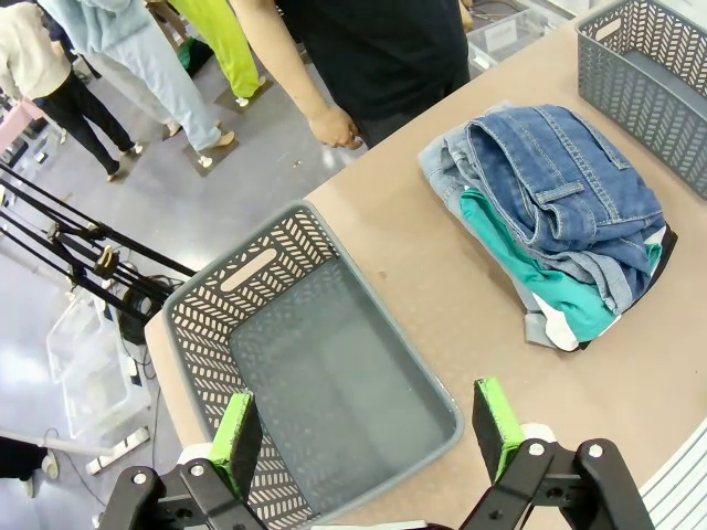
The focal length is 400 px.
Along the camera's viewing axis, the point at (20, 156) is 142 inches out.
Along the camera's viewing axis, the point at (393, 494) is 16 inches out.
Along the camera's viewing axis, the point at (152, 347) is 23 inches out.
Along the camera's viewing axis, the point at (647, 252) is 14 inches out.
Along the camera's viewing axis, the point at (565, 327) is 14 inches out.
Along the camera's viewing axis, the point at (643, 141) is 18 inches out.
